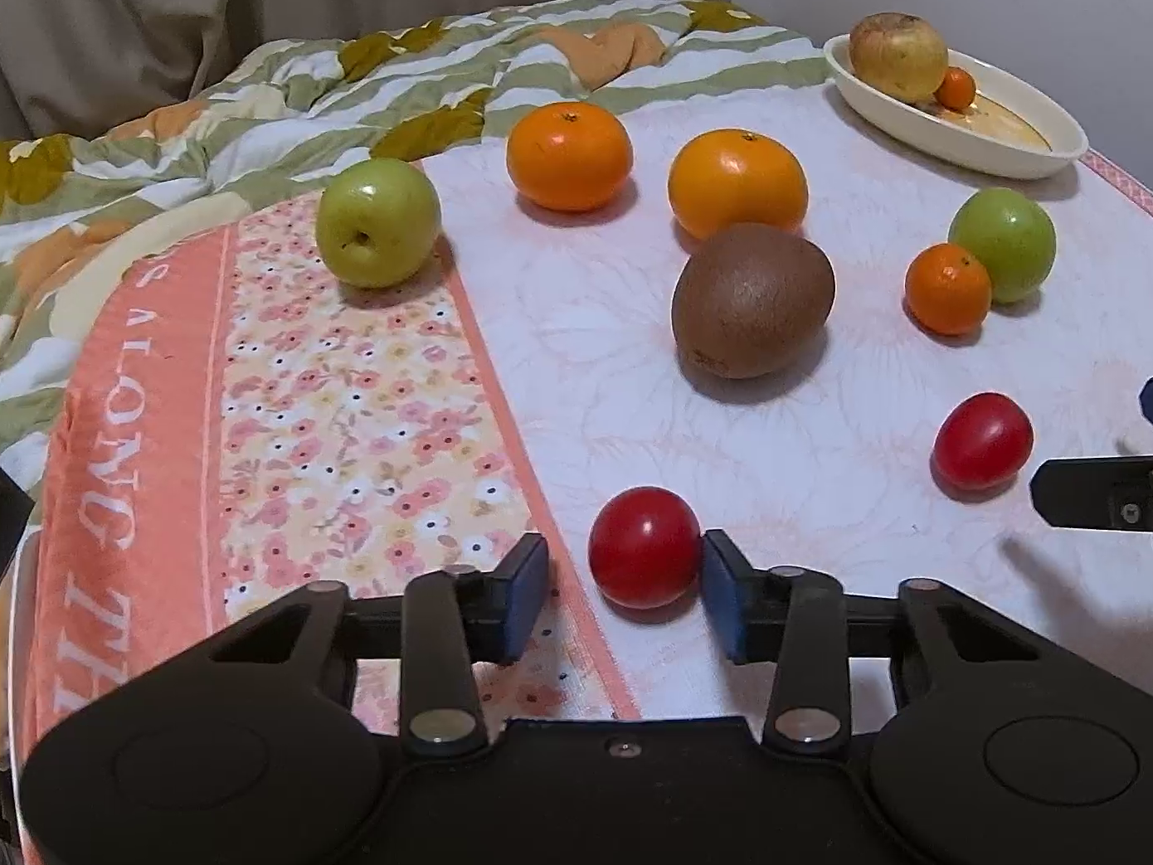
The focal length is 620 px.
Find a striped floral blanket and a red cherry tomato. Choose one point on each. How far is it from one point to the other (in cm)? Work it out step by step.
Striped floral blanket: pixel (428, 79), depth ≈ 80.5 cm
Red cherry tomato: pixel (645, 560), depth ≈ 13.9 cm
Difference across the image ≈ 60.8 cm
Depth difference = 80.5 − 13.9 = 66.6 cm
Distance = √(difference across the image² + depth difference²) = √(60.8² + 66.6²) = 90.2 cm
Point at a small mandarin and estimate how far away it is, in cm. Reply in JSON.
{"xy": [948, 288], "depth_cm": 21.3}
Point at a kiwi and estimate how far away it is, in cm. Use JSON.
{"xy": [753, 300], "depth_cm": 19.2}
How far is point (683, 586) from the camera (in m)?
0.147
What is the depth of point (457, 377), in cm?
21.4
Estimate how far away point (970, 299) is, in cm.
21.2
